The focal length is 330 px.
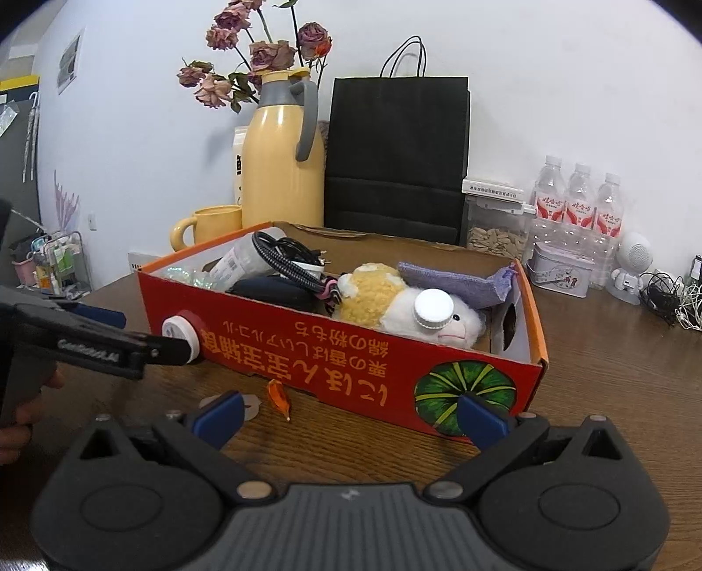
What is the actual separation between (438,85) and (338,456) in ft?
1.760

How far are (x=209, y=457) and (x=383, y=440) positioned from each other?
0.477ft

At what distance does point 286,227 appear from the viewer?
431mm

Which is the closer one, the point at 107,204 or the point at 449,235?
the point at 449,235

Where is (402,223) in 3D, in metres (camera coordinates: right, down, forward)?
(0.088, -0.160, 0.542)

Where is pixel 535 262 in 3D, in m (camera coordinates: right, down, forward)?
(0.301, -0.089, 0.471)

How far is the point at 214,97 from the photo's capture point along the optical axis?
46.0 centimetres

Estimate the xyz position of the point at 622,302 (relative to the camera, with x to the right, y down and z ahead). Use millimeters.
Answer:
(502, -27, 450)

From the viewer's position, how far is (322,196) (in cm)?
51.0

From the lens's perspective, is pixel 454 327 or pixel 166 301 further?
pixel 166 301

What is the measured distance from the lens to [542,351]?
0.159 m

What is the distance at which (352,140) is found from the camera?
0.525m

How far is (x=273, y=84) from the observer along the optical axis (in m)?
0.403

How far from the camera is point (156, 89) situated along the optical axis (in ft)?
2.436

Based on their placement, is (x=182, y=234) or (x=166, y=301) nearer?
(x=166, y=301)

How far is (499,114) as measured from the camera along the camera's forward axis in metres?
0.487

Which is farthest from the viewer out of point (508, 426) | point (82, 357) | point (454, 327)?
point (454, 327)

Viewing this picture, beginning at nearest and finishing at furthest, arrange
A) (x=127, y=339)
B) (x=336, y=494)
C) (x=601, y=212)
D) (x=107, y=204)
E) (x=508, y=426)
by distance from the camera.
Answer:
(x=336, y=494), (x=508, y=426), (x=127, y=339), (x=601, y=212), (x=107, y=204)

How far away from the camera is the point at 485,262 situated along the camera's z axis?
0.347m

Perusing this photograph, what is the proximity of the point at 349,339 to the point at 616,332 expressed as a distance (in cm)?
39.8

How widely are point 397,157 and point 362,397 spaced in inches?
17.60

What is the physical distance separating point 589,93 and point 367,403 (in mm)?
682

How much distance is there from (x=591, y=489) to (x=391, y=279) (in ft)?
0.736
